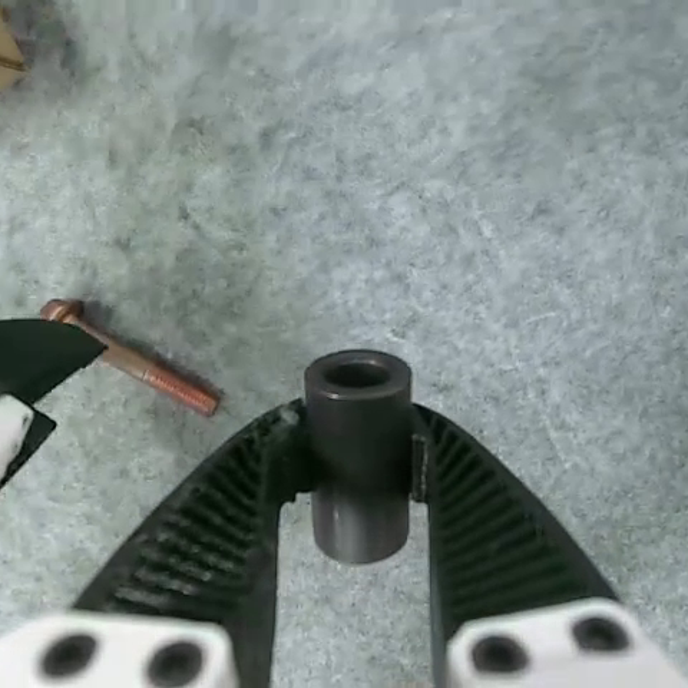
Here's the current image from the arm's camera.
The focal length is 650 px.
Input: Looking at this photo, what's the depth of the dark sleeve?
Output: 119 mm
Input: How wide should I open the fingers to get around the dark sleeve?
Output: 19 mm
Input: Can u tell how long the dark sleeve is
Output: 43 mm
